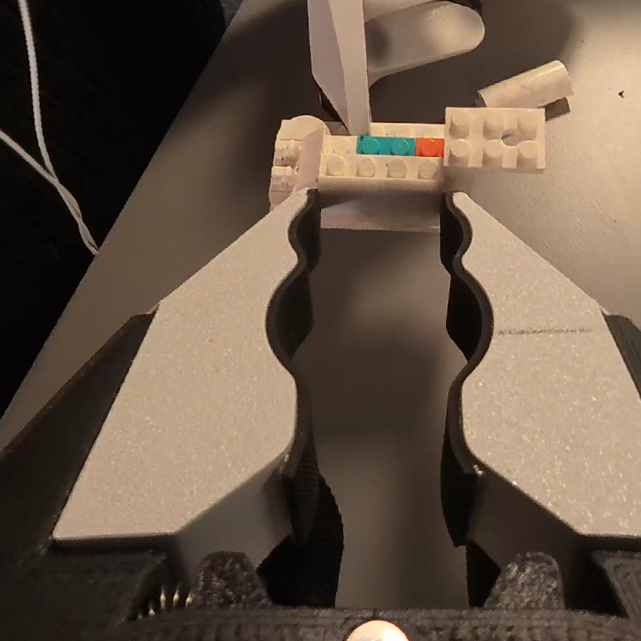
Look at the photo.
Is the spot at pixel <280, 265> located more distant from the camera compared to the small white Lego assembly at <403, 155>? nope
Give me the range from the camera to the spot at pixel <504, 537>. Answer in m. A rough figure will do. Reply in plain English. Looking through the camera, the spot at pixel <504, 537> is about 0.07m away.
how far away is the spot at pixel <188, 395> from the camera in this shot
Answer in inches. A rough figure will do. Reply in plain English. The spot at pixel <188, 395> appears at a camera distance of 3in.
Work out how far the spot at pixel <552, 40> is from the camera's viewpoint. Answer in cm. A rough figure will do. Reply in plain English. The spot at pixel <552, 40> appears at a camera distance of 22cm.
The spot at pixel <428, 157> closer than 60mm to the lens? nope
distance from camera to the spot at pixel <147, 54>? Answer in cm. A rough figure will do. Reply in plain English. In camera coordinates, the spot at pixel <147, 54> has a depth of 27cm.
